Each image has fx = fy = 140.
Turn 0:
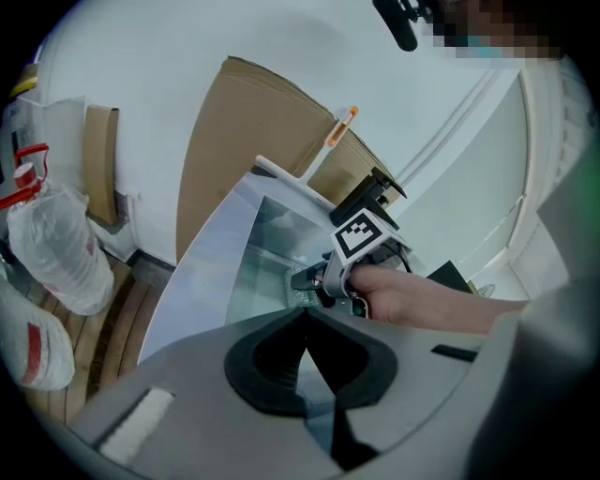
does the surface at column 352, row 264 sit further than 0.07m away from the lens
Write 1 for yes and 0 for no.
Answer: 1
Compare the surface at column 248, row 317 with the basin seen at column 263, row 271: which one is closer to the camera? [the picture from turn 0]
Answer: surface at column 248, row 317
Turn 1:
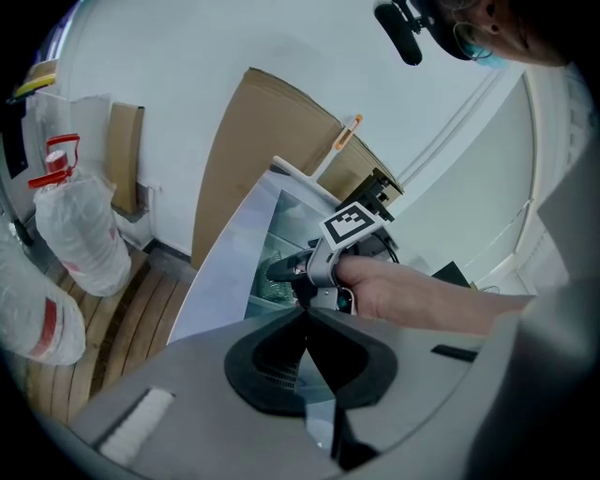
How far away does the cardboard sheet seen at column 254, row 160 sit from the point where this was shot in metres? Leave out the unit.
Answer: 0.393
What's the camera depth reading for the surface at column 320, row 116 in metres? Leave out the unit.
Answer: 0.313
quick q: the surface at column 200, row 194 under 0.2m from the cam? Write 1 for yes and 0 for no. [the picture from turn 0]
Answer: 0
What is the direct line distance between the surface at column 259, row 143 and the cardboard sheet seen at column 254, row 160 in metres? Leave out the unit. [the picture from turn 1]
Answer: 0.054
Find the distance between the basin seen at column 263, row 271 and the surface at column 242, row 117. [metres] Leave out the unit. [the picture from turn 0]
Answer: 0.367
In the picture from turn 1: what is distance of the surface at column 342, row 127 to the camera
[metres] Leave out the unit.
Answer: 0.328
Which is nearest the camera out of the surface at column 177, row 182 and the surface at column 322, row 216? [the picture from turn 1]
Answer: surface at column 322, row 216
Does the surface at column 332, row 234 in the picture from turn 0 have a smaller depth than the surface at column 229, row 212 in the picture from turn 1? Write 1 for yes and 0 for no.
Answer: 1
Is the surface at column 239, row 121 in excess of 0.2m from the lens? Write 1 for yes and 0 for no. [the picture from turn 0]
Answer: 1
